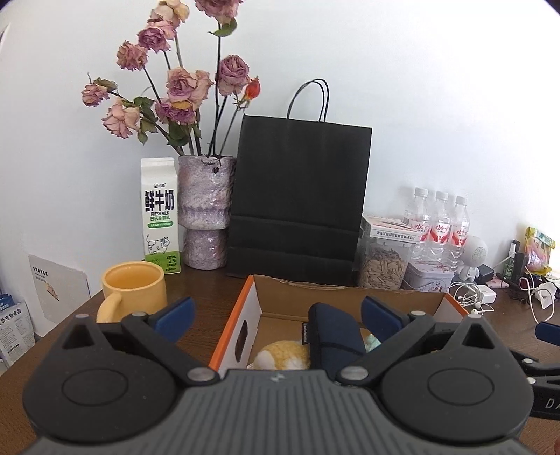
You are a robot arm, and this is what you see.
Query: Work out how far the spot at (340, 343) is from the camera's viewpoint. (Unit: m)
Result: Its depth is about 0.239 meters.
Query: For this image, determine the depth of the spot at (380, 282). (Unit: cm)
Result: The camera is 51.0 centimeters from the spot at (380, 282).
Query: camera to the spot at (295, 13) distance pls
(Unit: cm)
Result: Its depth is about 48.0 centimeters.
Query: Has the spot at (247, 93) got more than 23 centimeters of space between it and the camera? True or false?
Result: true
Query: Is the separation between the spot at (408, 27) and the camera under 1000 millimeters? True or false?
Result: true
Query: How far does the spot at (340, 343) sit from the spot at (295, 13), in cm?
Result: My estimate is 70.3 centimeters.
